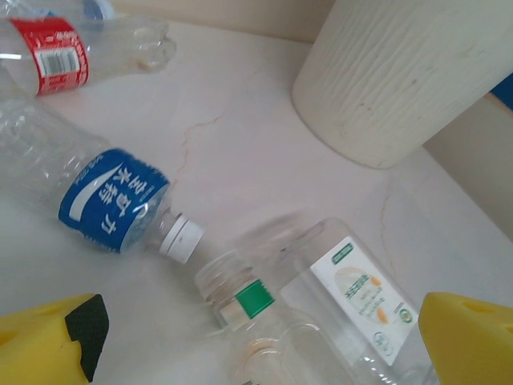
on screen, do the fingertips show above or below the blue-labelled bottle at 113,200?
below

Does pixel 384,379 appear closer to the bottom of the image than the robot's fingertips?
yes

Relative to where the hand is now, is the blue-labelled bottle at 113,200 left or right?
left

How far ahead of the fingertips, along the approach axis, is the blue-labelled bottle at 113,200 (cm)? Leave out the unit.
10.6

